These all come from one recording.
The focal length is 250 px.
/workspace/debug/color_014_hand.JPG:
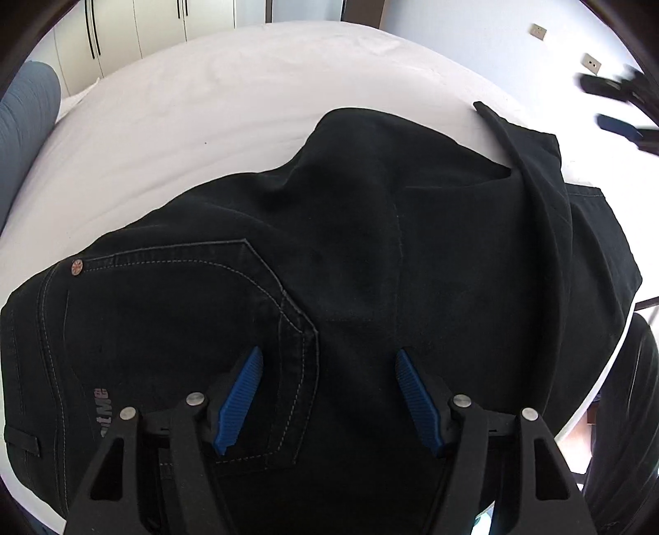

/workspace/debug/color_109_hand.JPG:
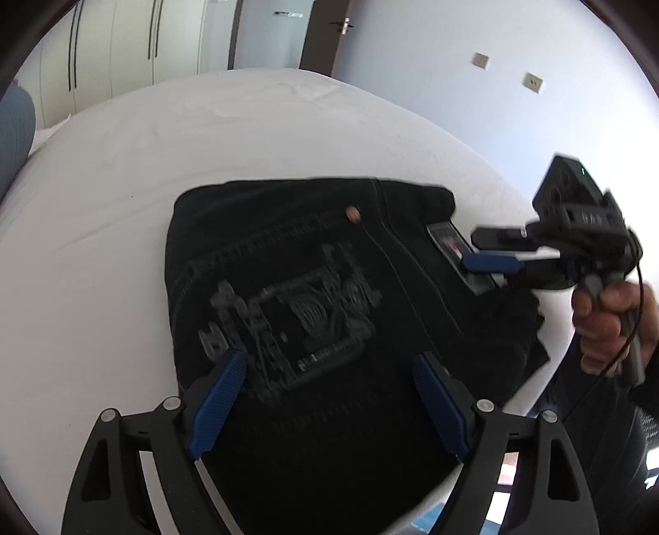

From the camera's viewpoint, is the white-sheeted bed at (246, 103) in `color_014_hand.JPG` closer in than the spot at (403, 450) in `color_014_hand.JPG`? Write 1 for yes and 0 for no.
0
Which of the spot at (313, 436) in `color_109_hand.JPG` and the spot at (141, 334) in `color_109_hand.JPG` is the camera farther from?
The spot at (141, 334) in `color_109_hand.JPG` sits farther back.
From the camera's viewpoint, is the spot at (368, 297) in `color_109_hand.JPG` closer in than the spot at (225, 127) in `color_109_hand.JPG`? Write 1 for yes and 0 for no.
1
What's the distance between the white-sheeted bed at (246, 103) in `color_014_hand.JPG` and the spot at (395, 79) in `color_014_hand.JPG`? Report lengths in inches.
About 7.4 inches.
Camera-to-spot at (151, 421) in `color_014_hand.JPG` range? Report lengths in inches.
It's 2.4 inches away.
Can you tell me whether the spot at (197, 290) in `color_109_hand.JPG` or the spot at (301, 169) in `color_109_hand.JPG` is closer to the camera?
The spot at (197, 290) in `color_109_hand.JPG` is nearer the lens.
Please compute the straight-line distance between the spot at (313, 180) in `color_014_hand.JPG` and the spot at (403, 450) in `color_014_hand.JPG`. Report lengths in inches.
Close to 6.4 inches.
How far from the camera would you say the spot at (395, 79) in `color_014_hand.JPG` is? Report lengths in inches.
The spot at (395, 79) in `color_014_hand.JPG` sits about 9.4 inches away.
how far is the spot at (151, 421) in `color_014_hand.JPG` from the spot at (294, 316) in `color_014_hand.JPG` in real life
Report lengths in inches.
Around 3.2 inches, point to point.
